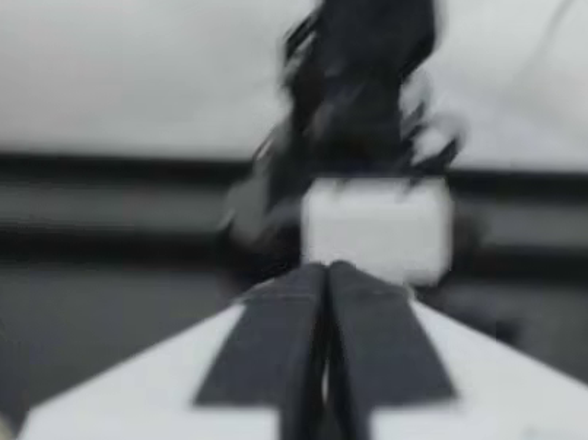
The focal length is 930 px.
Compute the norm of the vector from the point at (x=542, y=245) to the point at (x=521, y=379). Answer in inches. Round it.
29

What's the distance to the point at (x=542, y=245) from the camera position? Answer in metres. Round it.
0.78

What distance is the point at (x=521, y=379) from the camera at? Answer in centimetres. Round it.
7

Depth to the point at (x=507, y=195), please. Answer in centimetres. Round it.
90

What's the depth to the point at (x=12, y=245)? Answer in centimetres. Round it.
79

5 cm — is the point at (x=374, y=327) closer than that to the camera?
Nope

